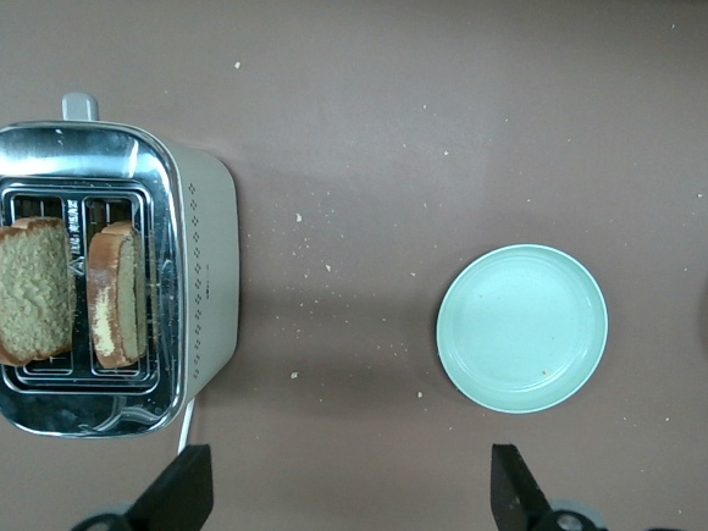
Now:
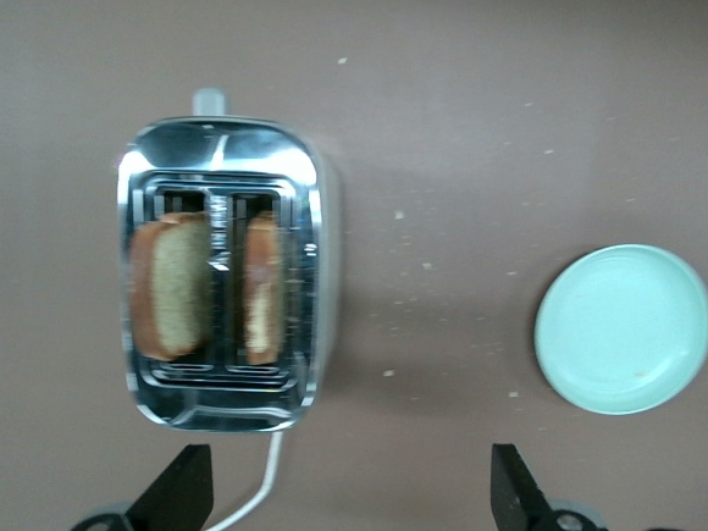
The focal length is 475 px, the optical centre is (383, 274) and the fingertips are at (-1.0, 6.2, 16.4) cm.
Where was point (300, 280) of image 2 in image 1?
[158, 283]
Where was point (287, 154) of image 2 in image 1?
[141, 159]
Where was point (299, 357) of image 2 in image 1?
[162, 359]
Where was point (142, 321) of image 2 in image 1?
out of view
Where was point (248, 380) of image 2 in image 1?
[112, 383]
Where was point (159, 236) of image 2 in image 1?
[2, 241]
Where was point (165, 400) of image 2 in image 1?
[26, 406]
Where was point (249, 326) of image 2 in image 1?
[96, 330]
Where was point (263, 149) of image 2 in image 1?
[116, 154]
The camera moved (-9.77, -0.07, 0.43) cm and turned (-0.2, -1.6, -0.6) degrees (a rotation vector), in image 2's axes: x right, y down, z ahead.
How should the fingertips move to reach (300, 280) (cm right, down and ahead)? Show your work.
Match in image 1: (158, 283)
Lens distortion: small
Corrected for the turn = (158, 283) rotated by (0.2, 1.6, 0.6) degrees = (174, 279)
Shift in x = 174 − 300 = -126 px
Pixels from centre = 174 − 383 = -209 px
Depth = (focal length × move right − pixels from centre × move ahead) / shift = (475 × (-9.77) − (-209) × 0.43) / (-126) = (-4640.75 − (-89.87)) / (-126) = -4550.88 / (-126) = 36.1 cm
Right of the camera = (x − centre x) × depth / focal length = (300 − 383) × 36.1 / 475 = -6.3 cm
Down from the camera = (y − centre y) × depth / focal length = (280 − 274) × 36.1 / 475 = 0.5 cm
Offset = (right, down, depth) − fingertips = (-6.3, 0.5, 36.1) − (-1.0, 6.2, 16.4) = (-5.3, -5.7, 19.7) cm
Between the fingers? no
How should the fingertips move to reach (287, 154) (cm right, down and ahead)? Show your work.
Match in image 1: (141, 159)
Lens distortion: small
Corrected for the turn = (141, 159) rotated by (0.2, 1.6, 0.6) degrees = (158, 156)
Shift in x = 158 − 287 = -129 px
Pixels from centre = 158 − 383 = -225 px
Depth = (focal length × move right − pixels from centre × move ahead) / shift = (475 × (-9.77) − (-225) × 0.43) / (-129) = (-4640.75 − (-96.75)) / (-129) = -4544 / (-129) = 35.2 cm
Right of the camera = (x − centre x) × depth / focal length = (287 − 383) × 35.2 / 475 = -7.1 cm
Down from the camera = (y − centre y) × depth / focal length = (154 − 274) × 35.2 / 475 = -8.9 cm
Offset = (right, down, depth) − fingertips = (-7.1, -8.9, 35.2) − (-1.0, 6.2, 16.4) = (-6.1, -15.1, 18.8) cm
Between the fingers? no
